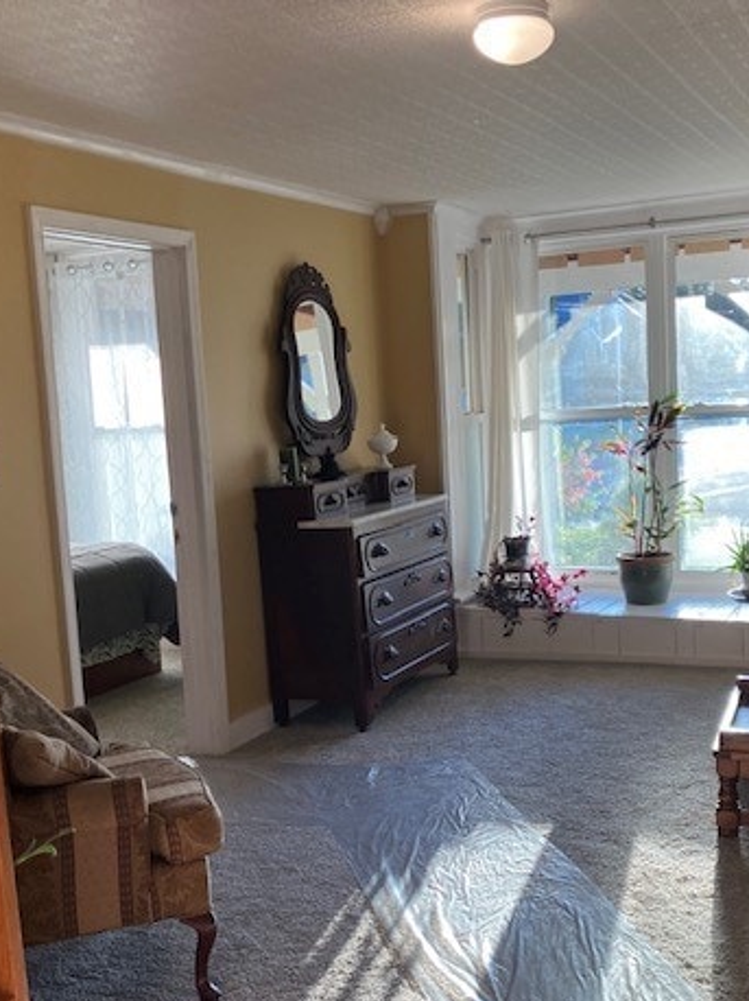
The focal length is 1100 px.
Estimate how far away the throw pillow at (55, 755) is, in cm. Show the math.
Opposite edges: (7, 774), (110, 775)
Real span ≈ 22.9 cm
Span in the image = √((110 - 7)² + (775 - 774)²) = 103 px
Depth = focal length × real span / span in the image = 1100 × 22.9 / 103 = 244.6 cm
